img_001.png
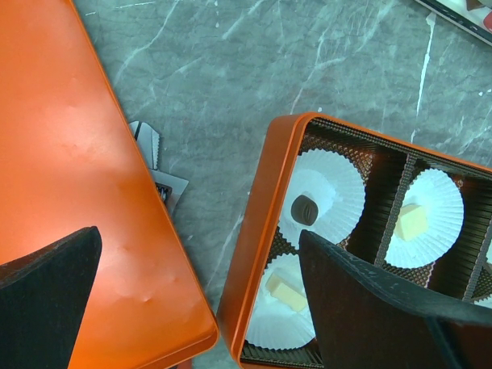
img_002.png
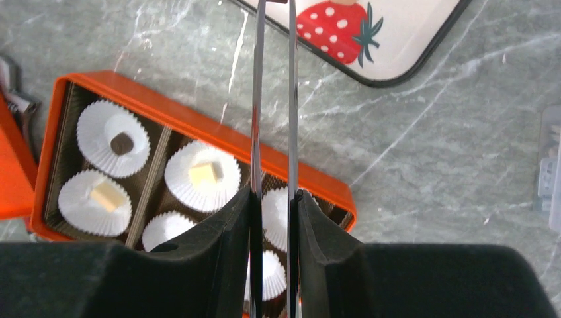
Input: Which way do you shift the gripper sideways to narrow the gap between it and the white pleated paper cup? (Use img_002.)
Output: left
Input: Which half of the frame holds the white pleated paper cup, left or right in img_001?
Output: right
